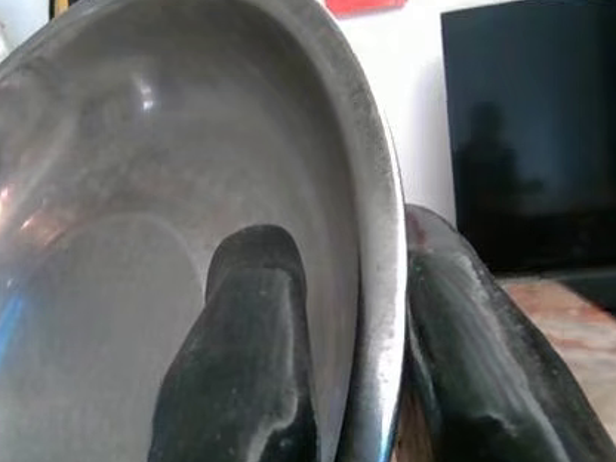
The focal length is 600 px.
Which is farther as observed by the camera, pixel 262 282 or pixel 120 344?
pixel 120 344

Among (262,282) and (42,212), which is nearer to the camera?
(262,282)

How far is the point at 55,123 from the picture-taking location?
0.574 ft

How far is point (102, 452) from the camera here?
133 millimetres

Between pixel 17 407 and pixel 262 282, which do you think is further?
pixel 17 407

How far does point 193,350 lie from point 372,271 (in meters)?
0.023

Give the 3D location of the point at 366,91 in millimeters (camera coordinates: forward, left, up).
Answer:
(88, -8, 20)

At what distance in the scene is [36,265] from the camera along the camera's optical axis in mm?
175

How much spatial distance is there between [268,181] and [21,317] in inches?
3.75

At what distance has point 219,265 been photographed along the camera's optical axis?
0.085 meters

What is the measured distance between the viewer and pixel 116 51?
6.23 inches

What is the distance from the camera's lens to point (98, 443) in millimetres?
135

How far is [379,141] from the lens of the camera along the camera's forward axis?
0.082 metres

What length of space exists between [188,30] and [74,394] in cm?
9.6

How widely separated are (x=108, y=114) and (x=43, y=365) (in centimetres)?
7.3

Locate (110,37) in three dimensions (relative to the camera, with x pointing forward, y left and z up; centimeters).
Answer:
(15.7, 5.3, 5.1)

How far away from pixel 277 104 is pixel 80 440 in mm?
93

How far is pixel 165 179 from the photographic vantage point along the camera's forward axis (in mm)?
155

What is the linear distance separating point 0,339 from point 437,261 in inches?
5.81

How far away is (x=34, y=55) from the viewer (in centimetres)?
16.8

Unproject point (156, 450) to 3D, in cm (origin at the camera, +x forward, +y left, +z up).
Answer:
(6.4, 1.7, -2.5)
